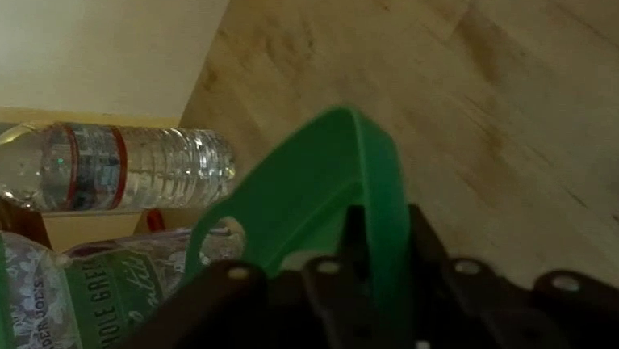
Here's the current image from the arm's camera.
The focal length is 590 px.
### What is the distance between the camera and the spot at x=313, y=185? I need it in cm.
24.7 centimetres

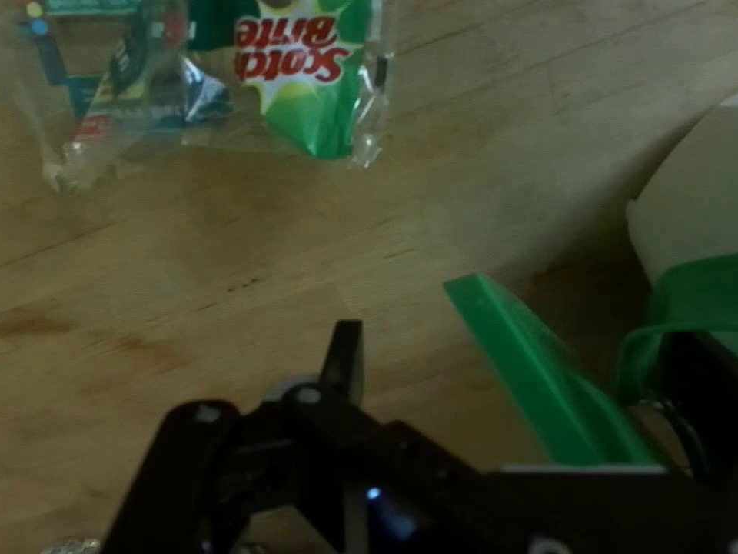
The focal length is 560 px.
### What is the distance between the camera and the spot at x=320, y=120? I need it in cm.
20.1 centimetres

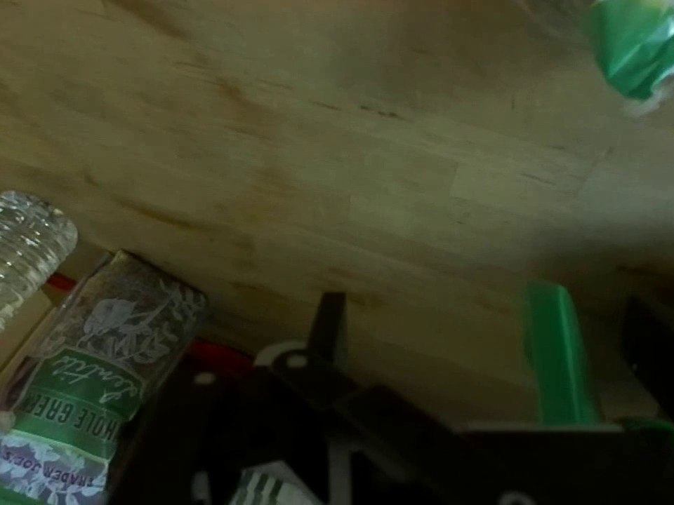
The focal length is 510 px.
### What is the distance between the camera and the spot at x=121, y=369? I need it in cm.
38.3 centimetres

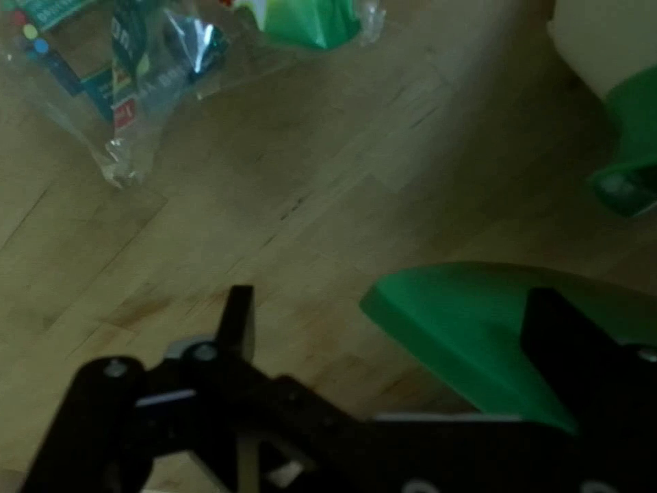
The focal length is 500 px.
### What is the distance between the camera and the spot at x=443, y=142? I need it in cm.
25.4 centimetres

